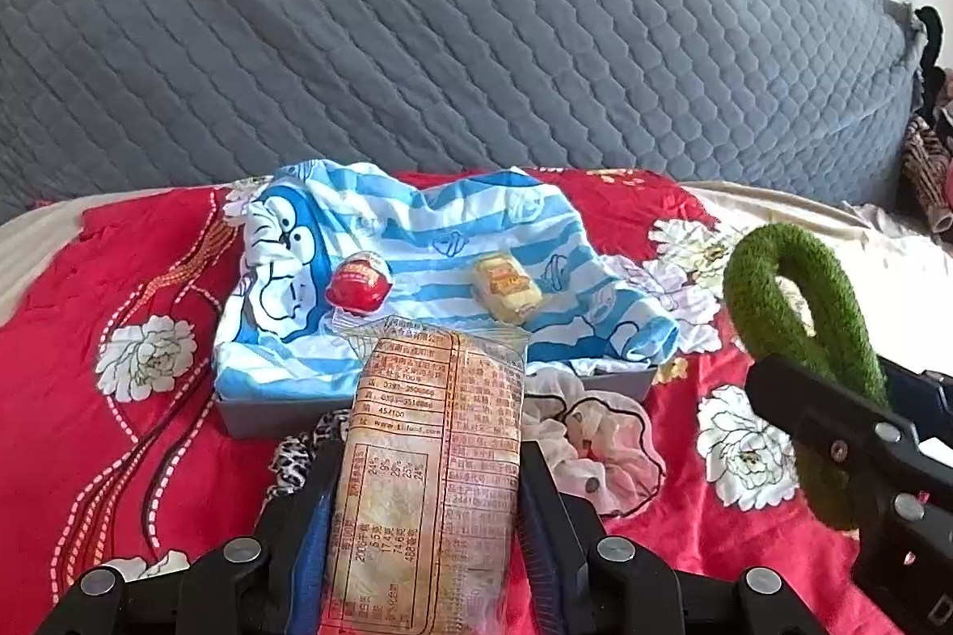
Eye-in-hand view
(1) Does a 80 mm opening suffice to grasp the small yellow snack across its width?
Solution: yes
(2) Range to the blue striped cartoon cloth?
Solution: ~436 mm
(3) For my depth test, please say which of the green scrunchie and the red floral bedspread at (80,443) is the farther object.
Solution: the red floral bedspread
